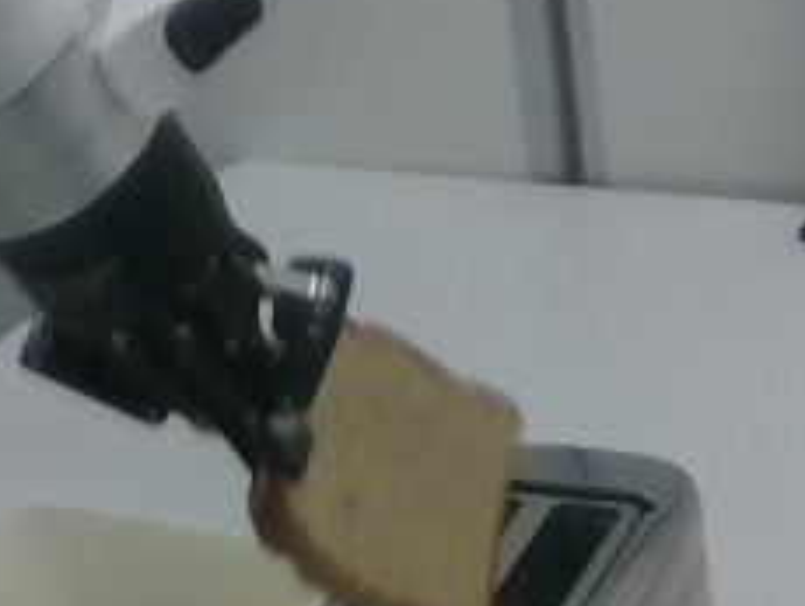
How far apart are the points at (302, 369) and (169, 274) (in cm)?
7.2
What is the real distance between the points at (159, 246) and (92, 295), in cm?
2.7
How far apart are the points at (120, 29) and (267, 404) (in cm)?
17.9
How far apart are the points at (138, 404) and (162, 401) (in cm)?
1.6
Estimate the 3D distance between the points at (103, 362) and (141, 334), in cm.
4.0
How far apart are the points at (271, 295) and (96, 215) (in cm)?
8.0
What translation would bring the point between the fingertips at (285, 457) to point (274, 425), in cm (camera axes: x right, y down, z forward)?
-0.6, -1.0, -3.1
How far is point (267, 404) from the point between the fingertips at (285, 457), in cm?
4.8
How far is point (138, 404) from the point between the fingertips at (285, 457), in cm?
6.6
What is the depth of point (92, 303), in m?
0.68
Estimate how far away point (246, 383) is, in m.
0.74
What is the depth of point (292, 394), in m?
0.74
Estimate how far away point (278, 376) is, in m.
0.75
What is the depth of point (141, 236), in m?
0.66
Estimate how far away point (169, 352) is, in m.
0.74
